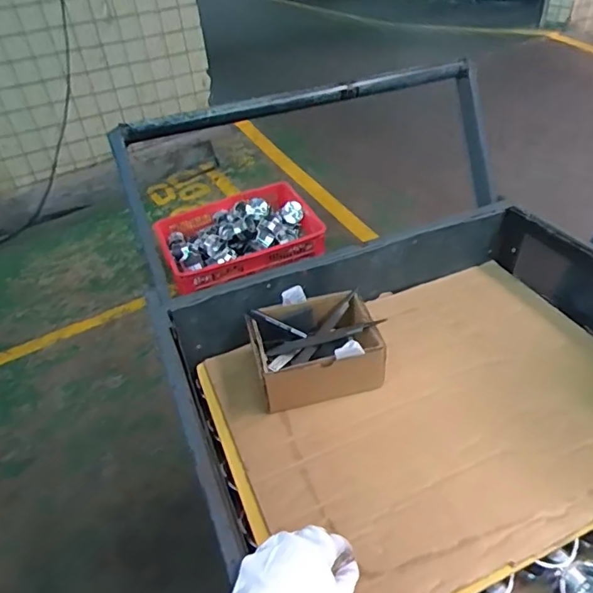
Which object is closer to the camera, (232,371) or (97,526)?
(232,371)

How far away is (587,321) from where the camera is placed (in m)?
1.52

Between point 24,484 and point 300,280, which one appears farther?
point 24,484

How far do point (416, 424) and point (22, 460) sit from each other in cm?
122.3

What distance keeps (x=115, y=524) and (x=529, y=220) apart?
1.20m

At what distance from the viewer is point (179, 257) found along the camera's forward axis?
6.492 feet

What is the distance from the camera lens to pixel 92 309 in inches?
70.97

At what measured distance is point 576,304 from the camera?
152.6cm

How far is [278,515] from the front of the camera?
65.1 centimetres

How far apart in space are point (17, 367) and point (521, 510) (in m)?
1.56

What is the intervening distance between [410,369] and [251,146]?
89.76 inches

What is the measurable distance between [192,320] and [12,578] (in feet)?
2.73

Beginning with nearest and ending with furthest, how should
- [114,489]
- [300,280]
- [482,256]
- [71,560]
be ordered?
1. [300,280]
2. [482,256]
3. [71,560]
4. [114,489]

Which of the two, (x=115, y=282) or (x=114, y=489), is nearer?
(x=114, y=489)

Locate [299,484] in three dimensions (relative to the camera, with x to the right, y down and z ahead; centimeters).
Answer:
(0.5, 26.3, 67.7)

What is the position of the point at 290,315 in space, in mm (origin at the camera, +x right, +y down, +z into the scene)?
(-10, 31, 823)

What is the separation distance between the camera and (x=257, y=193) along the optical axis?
2.11m

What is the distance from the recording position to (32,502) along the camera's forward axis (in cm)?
123.6

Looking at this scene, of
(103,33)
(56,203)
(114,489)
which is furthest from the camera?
(56,203)

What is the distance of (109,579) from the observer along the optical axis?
113.2 centimetres

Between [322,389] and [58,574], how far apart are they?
2.879 ft

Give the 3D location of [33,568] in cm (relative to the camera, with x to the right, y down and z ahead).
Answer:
(-62.0, 64.2, 114.1)

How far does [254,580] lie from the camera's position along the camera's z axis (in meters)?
0.44
